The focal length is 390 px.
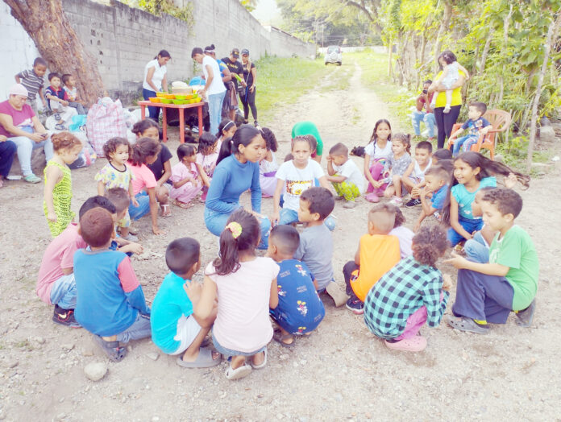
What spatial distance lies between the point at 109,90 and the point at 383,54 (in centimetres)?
3248

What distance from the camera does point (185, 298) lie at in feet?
7.52

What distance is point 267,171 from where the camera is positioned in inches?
204

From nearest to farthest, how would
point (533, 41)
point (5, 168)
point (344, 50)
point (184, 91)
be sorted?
1. point (5, 168)
2. point (533, 41)
3. point (184, 91)
4. point (344, 50)

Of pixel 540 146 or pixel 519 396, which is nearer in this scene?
pixel 519 396

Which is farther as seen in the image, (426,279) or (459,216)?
(459,216)

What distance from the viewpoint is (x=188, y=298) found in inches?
90.5

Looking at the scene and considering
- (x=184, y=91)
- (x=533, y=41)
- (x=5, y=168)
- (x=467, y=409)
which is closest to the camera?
(x=467, y=409)

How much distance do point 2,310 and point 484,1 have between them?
852 centimetres

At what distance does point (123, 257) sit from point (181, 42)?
38.7 feet

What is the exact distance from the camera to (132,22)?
9531 millimetres

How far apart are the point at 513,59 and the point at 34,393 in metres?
7.77

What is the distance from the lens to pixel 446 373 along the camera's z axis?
95.5 inches

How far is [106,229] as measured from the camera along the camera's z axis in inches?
91.0

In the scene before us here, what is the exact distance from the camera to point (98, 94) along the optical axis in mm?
7285

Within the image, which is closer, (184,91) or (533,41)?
(533,41)

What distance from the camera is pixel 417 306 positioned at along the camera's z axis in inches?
97.9

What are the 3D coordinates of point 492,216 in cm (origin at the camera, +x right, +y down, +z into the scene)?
(140, 3, 261)

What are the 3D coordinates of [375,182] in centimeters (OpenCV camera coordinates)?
(125, -38, 523)

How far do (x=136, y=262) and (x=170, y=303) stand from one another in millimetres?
1502

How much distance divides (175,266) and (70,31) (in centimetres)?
639

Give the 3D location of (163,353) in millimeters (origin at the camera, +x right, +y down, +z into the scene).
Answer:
(-758, 925, 2553)

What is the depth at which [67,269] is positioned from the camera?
104 inches
